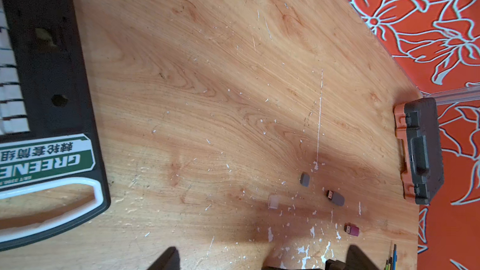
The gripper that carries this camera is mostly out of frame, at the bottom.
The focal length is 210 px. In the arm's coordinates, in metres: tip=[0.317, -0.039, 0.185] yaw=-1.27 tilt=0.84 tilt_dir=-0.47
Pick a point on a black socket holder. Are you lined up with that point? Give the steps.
Black socket holder: at (44, 65)
Where the gripper would land, going straight down: (170, 202)
Error right in the picture ~ -0.100 m
Error up in the picture ~ 0.111 m
Picture right, in the arm's axes = (cos(yaw), sin(yaw)) = (cos(-1.27), sin(-1.27)) = (0.296, -0.955)
Picture up, in the arm's axes = (-sin(yaw), cos(yaw)) = (0.955, 0.296)
Move = error right * picture right + error up * picture up = -0.100 * (0.296, -0.955) + 0.111 * (0.955, 0.296) = (0.076, 0.128) m
New position = tip + move = (0.317, -0.039) + (0.076, 0.128) = (0.393, 0.089) m
Length of the move = sqrt(0.076**2 + 0.128**2) = 0.149 m
Lined up (within 0.02 m)? 0.149 >= 0.02, so no
